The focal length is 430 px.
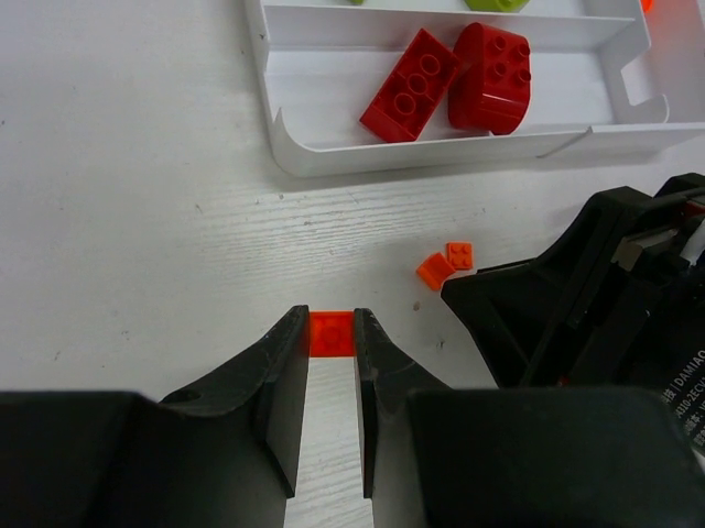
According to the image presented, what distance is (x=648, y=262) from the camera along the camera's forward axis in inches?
5.13

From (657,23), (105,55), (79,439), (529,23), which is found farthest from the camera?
(657,23)

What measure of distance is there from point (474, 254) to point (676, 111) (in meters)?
0.218

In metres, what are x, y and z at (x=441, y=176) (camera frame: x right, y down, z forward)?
(0.054, -0.058, 0.268)

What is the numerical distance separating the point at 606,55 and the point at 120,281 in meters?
0.358

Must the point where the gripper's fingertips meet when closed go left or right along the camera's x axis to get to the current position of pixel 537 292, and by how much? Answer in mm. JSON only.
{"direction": "right", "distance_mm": 84}

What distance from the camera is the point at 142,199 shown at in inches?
8.29

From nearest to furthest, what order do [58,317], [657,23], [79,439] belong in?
[79,439], [58,317], [657,23]

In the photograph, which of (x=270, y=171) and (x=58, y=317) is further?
(x=270, y=171)

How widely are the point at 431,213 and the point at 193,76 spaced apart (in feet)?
0.502

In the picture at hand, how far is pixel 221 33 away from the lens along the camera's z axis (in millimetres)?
235

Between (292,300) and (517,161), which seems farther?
(517,161)

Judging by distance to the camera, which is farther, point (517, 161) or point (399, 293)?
point (517, 161)

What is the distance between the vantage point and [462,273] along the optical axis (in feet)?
0.863

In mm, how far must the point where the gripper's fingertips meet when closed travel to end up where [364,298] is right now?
92

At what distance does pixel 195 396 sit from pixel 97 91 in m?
0.202

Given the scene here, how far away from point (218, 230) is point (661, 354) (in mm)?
195

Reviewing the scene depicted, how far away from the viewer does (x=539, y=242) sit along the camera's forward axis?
28.6 cm

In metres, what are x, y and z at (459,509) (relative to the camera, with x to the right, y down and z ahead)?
(0.007, 0.017, 0.029)

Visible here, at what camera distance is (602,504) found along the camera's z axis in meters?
0.029

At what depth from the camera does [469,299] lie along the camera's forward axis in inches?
8.84

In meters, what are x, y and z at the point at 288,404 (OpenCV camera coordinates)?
(-0.014, 0.029, 0.093)

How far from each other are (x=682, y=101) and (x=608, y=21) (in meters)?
0.095

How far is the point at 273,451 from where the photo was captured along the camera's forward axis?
76mm

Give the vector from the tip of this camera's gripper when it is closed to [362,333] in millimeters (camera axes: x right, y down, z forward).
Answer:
(8, 1, -34)

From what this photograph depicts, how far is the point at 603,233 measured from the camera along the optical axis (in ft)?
0.467

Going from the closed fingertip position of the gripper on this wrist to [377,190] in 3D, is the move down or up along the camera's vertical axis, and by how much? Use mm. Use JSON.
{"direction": "up", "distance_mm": 63}
